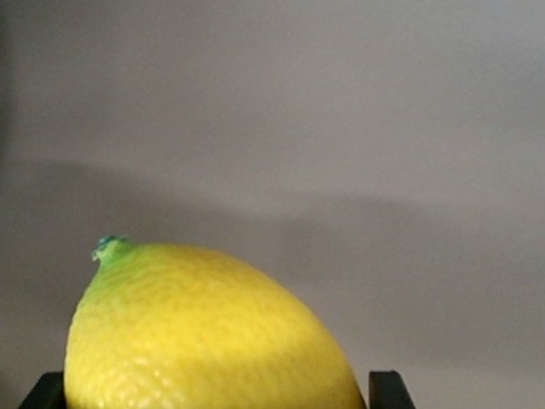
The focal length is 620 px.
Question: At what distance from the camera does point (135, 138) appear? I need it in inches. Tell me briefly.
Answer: Maybe 9 in.

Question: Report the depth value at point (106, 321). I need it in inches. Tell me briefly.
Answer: Somewhere near 5 in.

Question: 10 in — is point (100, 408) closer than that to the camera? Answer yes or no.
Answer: Yes.

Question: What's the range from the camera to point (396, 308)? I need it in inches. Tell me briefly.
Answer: Roughly 10 in from the viewpoint.

